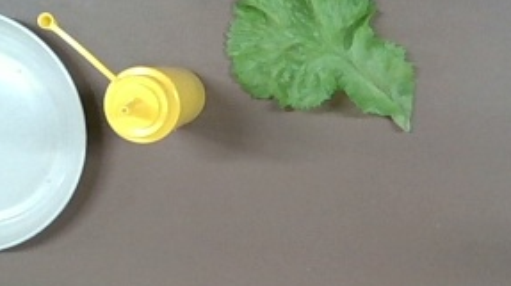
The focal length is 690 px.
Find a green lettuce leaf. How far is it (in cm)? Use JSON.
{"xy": [303, 43], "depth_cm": 54.8}
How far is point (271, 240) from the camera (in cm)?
58.3
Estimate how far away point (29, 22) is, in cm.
56.2
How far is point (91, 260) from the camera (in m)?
0.588
